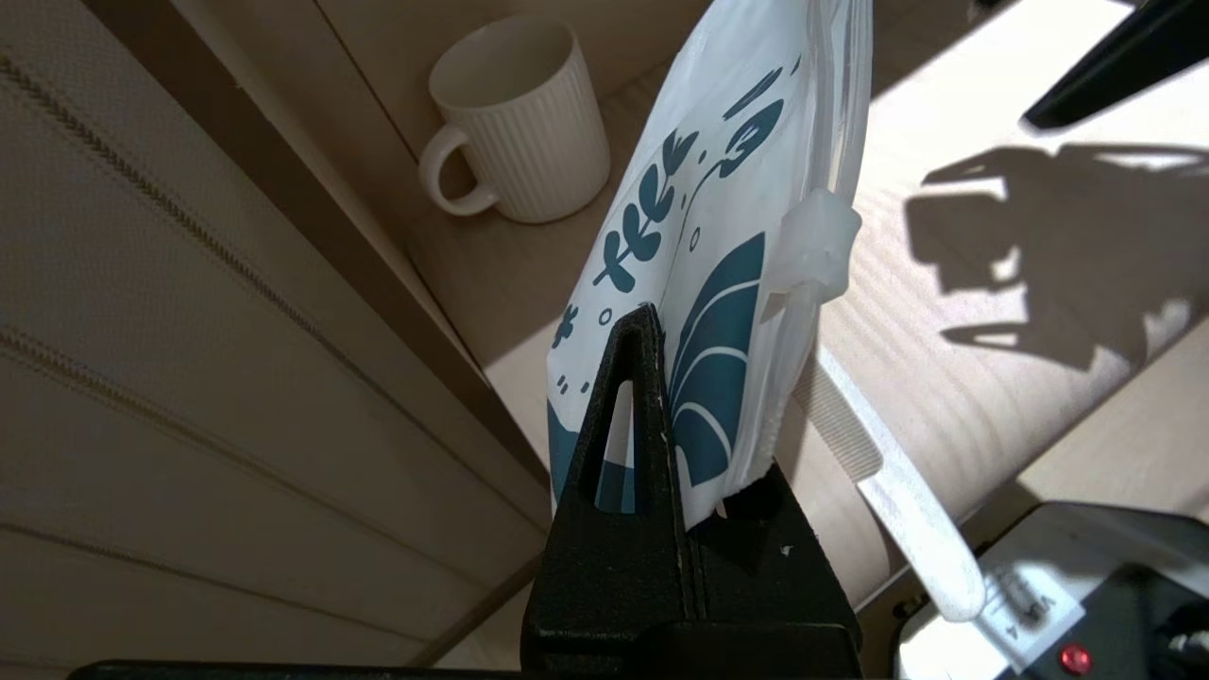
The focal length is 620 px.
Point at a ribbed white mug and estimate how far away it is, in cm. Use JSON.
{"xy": [529, 127], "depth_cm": 35.6}
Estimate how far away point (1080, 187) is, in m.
0.323
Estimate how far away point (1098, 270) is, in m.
0.300
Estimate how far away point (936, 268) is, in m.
0.318
